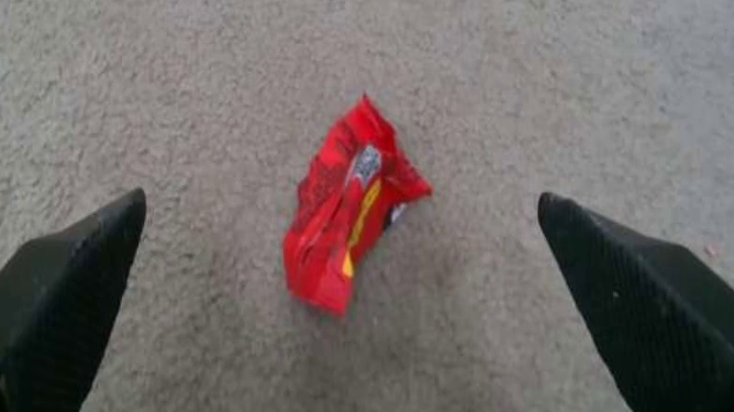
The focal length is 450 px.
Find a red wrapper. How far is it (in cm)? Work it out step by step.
Location: (349, 215)
Edges: (288, 288), (396, 139)
Size in pixels = sqrt((396 - 288)^2 + (288 - 139)^2) = 184 px
Physical size: about 5.9 cm
Distance = focal length * physical size / size in pixels = 450 * 5.9 / 184 = 14.4 cm
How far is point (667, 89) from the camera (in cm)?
20.8
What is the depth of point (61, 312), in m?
0.081
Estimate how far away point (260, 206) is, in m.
0.170
